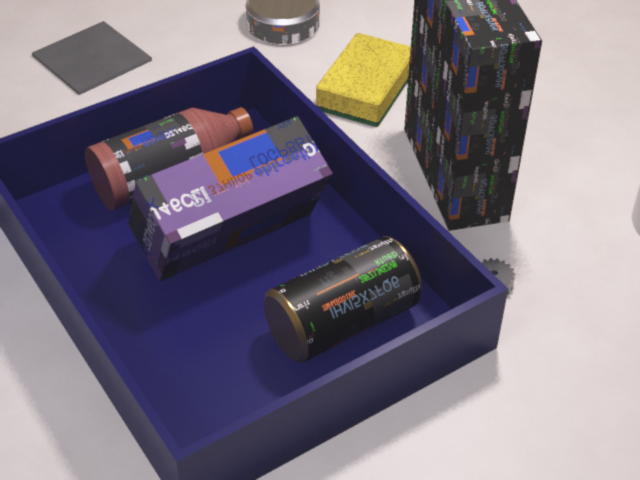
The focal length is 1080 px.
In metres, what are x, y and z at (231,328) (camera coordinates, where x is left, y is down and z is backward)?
(0.076, 0.076, -0.929)

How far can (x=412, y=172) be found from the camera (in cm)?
107.9

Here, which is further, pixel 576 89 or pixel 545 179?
pixel 576 89

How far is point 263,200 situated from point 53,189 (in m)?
0.247

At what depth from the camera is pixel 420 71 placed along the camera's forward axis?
1.030 meters

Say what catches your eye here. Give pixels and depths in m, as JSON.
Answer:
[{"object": "tile", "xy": [91, 57], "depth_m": 1.206}]

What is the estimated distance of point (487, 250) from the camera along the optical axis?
3.286 feet

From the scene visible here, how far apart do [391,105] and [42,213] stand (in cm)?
38.0

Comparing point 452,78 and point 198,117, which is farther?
point 198,117

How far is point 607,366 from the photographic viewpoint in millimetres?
906

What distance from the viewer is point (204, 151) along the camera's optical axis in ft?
3.376

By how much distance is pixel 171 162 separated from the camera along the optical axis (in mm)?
1014

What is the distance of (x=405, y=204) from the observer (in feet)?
3.094

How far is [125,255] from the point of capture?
3.248 ft

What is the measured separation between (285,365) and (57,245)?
0.256 m

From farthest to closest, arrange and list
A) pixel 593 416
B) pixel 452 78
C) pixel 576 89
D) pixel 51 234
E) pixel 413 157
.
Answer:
pixel 576 89
pixel 413 157
pixel 51 234
pixel 452 78
pixel 593 416

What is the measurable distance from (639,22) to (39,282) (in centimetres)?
76.0

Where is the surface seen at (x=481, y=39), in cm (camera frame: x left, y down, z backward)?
(-13.2, -16.4, -88.2)
